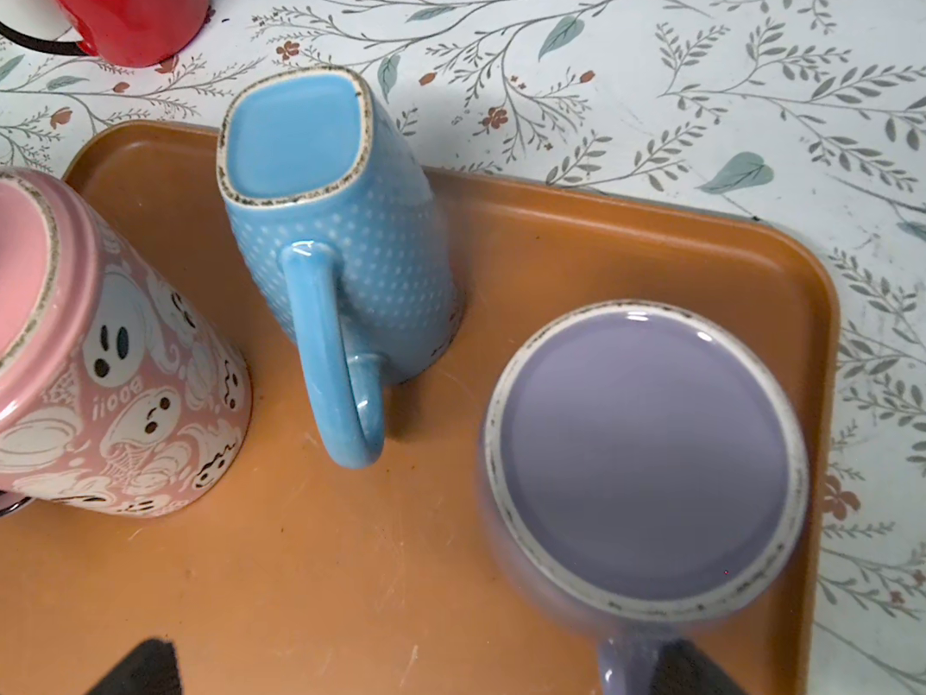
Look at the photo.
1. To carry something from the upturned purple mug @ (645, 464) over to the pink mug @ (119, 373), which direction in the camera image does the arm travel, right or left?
left
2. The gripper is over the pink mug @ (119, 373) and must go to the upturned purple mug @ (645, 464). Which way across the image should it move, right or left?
right
